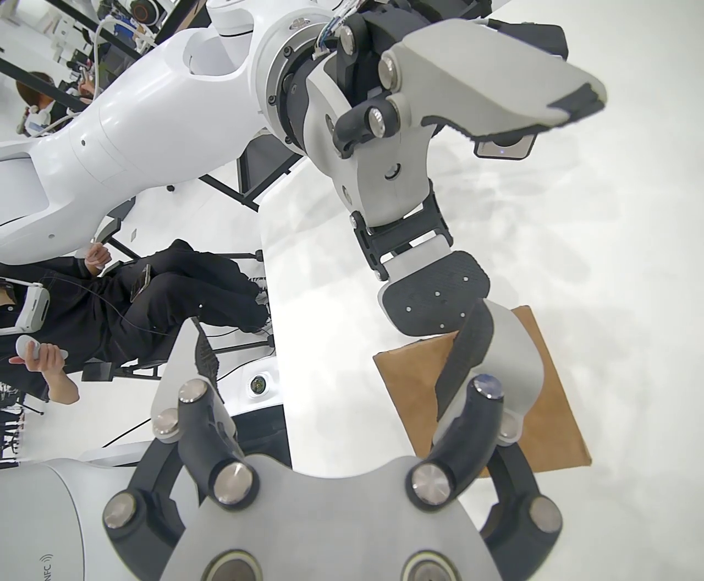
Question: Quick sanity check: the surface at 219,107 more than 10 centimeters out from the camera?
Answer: yes

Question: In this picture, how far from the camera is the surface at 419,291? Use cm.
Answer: Looks like 15.1 centimeters.

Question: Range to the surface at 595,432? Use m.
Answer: The camera is 0.169 meters from the surface at 595,432.

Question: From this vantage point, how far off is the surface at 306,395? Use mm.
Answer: It's roughly 307 millimeters from the lens.

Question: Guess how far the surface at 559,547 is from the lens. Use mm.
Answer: That's 164 millimeters.

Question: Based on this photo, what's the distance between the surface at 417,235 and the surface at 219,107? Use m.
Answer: Just about 0.171 meters.

